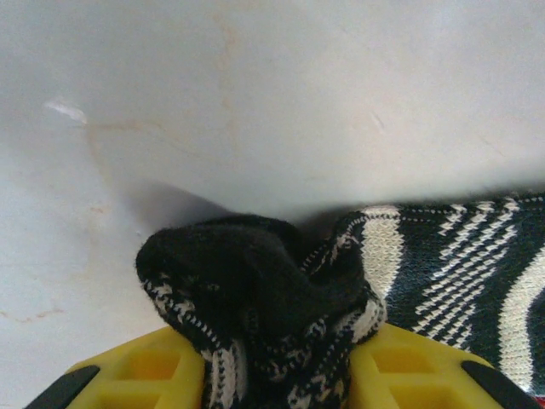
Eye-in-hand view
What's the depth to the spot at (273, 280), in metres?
0.065 meters.
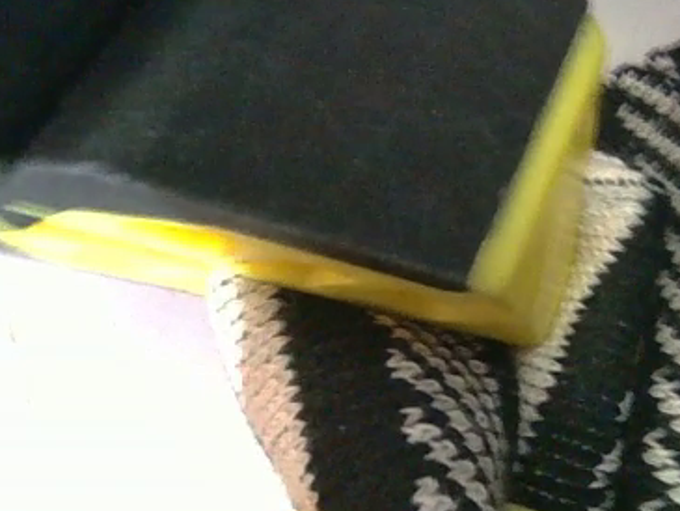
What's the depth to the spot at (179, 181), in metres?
0.051 meters.
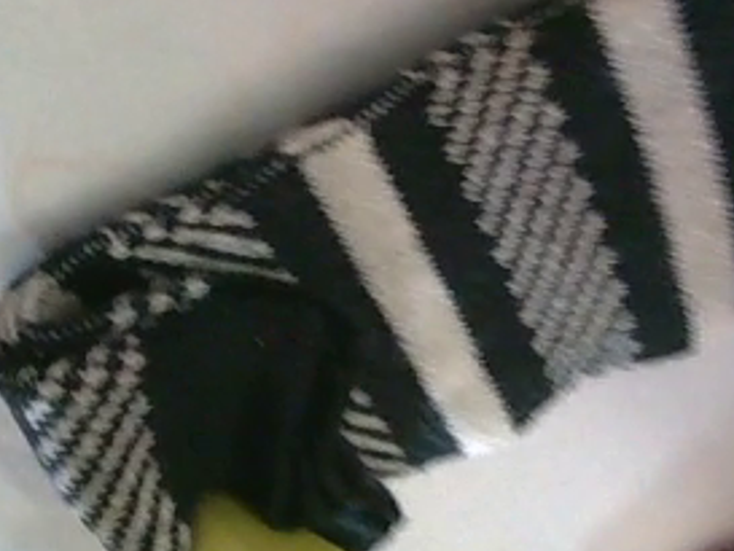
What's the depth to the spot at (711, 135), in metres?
0.161 meters.
